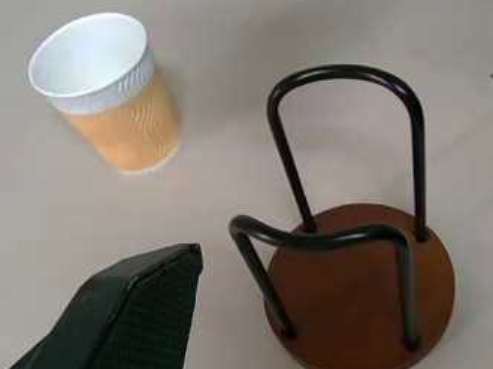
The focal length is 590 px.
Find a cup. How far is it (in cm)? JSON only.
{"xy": [96, 70], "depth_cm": 36.7}
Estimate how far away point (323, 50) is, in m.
0.424
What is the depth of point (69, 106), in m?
0.333
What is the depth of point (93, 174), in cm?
40.0
